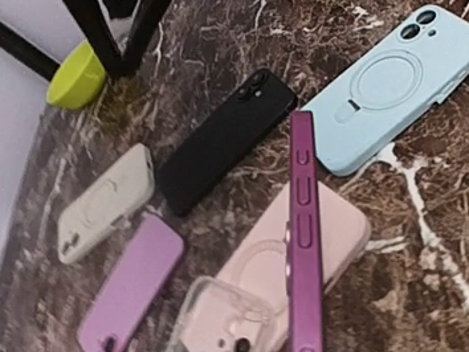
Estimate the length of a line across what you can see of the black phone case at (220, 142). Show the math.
True span ≈ 14.5 cm
Edge pixels: (165, 198), (281, 82)
Span in pixels = sqrt((281 - 165)^2 + (198 - 82)^2) = 164 px
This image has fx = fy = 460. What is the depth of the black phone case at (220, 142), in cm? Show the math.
Depth = focal length * true span / span in pixels = 460 * 14.5 / 164 = 40.7 cm
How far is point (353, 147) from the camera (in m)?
0.303
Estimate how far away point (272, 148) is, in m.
0.359
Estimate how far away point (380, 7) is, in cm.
35.8
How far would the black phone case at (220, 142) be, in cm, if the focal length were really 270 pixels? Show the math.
Depth = focal length * true span / span in pixels = 270 * 14.5 / 164 = 23.9 cm
